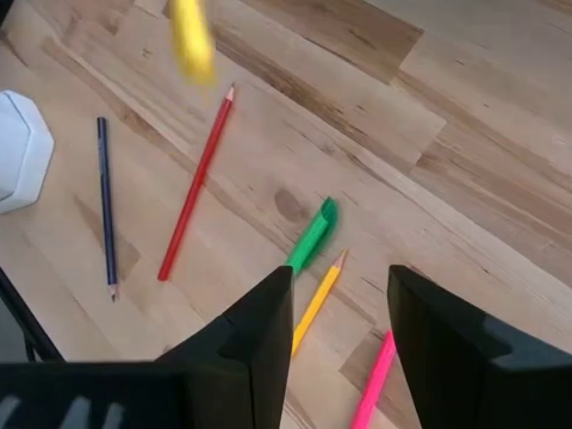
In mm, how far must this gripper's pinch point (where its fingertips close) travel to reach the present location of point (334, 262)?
159

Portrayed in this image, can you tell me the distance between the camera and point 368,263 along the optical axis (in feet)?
0.846

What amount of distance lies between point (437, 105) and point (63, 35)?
15.59 inches

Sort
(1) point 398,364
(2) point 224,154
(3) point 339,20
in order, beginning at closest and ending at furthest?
(1) point 398,364 < (3) point 339,20 < (2) point 224,154

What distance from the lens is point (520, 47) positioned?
23.1cm

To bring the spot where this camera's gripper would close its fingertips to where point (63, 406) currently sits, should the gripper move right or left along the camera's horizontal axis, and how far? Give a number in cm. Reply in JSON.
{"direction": "left", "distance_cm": 3.8}

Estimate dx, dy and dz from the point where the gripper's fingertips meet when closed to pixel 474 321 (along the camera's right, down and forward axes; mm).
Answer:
(19, 1, -38)

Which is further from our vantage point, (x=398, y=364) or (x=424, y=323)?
(x=398, y=364)

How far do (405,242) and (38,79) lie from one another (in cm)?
42.4

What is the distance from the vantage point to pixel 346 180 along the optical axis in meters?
0.270

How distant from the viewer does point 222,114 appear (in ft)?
1.045

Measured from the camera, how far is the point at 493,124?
0.233 metres

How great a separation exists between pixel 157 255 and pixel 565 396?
32.5 centimetres

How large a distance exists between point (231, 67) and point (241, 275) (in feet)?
0.558

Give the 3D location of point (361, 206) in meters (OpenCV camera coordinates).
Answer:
(0.052, -0.005, 0.264)

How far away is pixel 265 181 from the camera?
0.298 meters

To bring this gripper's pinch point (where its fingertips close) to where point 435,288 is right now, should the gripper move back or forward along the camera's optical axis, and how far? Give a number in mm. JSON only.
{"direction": "back", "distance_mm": 20}

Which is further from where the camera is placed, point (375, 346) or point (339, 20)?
point (339, 20)

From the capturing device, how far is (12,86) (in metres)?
0.452

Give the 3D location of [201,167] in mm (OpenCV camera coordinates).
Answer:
(-68, -38, 322)

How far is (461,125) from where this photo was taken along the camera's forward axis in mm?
241

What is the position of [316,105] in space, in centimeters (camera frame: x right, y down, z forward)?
(2.3, -8.1, 28.6)

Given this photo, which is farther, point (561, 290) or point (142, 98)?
point (142, 98)

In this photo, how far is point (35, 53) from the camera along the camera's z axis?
440 mm

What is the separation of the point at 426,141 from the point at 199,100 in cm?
19.1

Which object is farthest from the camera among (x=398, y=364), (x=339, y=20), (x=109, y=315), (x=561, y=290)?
(x=109, y=315)

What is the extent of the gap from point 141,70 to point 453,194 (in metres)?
0.298
